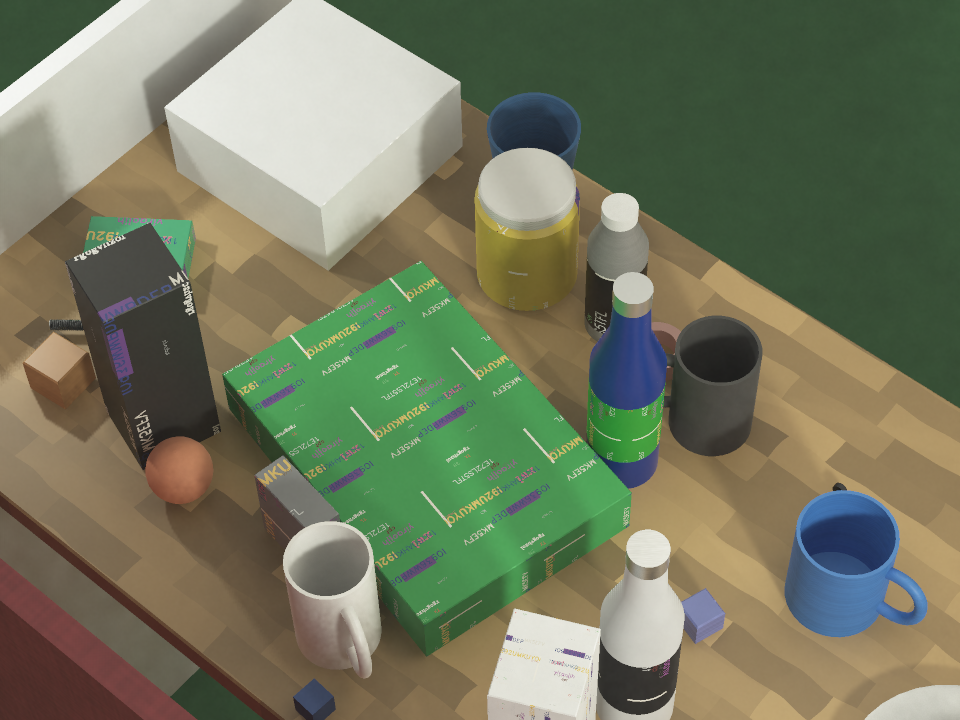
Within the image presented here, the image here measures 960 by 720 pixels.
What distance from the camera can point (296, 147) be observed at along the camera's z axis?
1.867 meters

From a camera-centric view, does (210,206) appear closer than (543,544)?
No

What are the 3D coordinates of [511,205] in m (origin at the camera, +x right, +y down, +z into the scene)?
(0.026, -0.128, 1.778)

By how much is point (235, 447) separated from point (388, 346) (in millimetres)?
153

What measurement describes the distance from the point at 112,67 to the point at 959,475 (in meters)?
0.811

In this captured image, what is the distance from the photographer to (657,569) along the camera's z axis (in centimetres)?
145.6

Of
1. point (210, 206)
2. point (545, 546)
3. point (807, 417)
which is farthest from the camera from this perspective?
point (210, 206)

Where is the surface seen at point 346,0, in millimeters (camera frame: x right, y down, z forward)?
(-210, -567, 3388)

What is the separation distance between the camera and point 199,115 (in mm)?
1891

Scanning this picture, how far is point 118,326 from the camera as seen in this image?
1.625m

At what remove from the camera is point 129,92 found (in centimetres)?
193.8

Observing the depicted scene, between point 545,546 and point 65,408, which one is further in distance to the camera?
point 65,408

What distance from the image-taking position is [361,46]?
1.936m

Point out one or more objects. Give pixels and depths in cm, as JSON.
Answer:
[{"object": "ball", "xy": [179, 470], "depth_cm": 172.0}, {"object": "bottle", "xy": [612, 258], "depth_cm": 175.4}]

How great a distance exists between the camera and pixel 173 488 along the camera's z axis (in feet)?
5.653

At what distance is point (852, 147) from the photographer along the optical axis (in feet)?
10.469

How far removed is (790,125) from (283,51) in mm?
1438

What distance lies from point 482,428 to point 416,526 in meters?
0.105
